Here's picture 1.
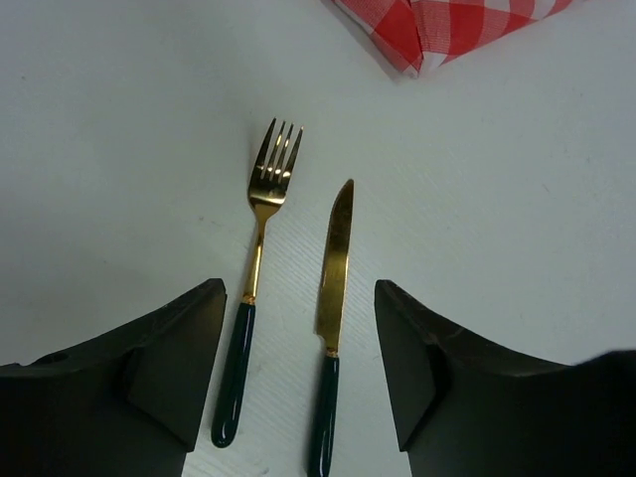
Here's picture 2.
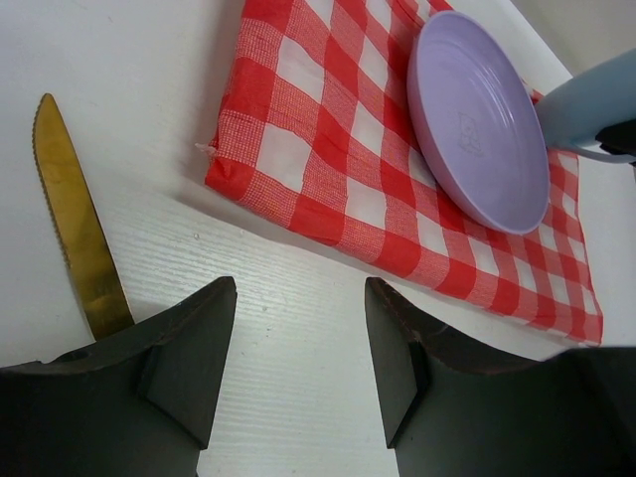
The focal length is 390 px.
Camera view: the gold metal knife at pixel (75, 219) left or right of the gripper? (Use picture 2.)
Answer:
Left
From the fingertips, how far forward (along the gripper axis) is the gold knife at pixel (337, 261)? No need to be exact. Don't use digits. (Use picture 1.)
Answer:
Three inches
